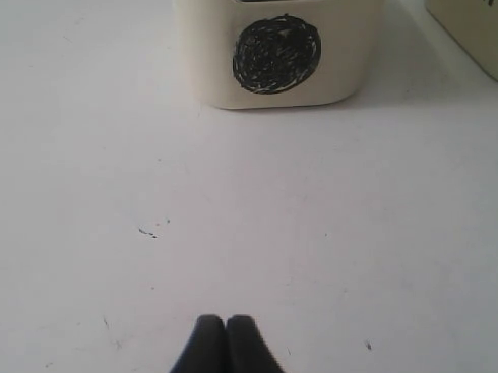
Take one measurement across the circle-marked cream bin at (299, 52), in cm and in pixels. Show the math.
True size ≈ 15.2 cm
Edge pixels: (183, 52), (371, 52)
Apparent size = 371 - 183 = 188 px
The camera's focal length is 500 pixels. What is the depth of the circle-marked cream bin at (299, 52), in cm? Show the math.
Distance = focal length * true size / apparent size = 500 * 15.2 / 188 = 40.4 cm
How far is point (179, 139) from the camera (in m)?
0.402
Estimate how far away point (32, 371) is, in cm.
25.3
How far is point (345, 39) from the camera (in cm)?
38.1
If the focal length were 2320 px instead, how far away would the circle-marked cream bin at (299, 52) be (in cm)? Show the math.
Distance = focal length * true size / apparent size = 2320 * 15.2 / 188 = 187.6 cm
